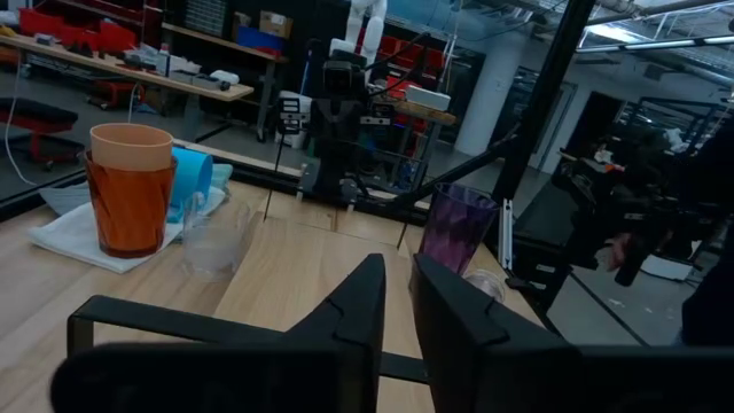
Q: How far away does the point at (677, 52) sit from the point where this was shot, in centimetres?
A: approximately 455.8 cm
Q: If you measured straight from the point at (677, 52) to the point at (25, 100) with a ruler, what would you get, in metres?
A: approximately 6.508 m
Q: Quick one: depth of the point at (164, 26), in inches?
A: approximately 154.3 in
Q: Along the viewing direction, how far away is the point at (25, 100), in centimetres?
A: approximately 230.3 cm
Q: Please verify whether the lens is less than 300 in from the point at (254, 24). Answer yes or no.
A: yes
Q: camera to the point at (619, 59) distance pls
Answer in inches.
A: approximately 184.8 in
